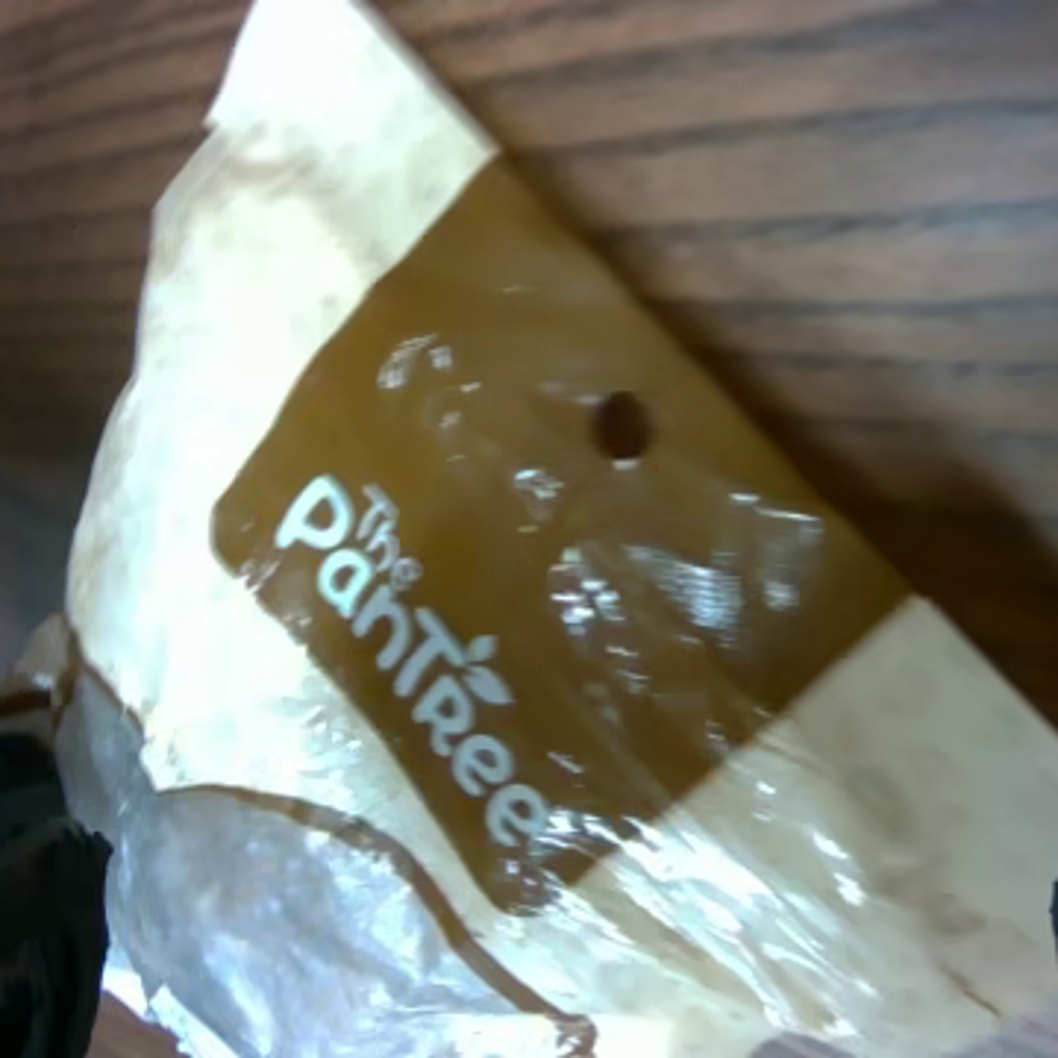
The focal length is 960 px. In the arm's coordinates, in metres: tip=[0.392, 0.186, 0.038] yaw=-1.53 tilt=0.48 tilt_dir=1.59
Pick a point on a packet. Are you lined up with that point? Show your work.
Packet: pixel (556, 774)
Going straight down, the gripper lands at: (699, 737)
Offset right in the picture ~ -0.018 m
Offset up in the picture ~ -0.009 m
Picture right, in the arm's axes = (cos(yaw), sin(yaw)) = (cos(-1.53), sin(-1.53)) = (0.041, -0.999)
Picture up, in the arm's axes = (-sin(yaw), cos(yaw)) = (0.999, 0.041)
Move = offset right * picture right + offset up * picture up = -0.018 * (0.041, -0.999) + (-0.009) * (0.999, 0.041) = (-0.010, 0.018) m
New position = tip + move = (0.392, 0.186) + (-0.010, 0.018) = (0.382, 0.204) m
Length of the move = sqrt((-0.010)**2 + 0.018**2) = 0.021 m
Lined up (within 0.02 m)? 0.021 >= 0.02, so no
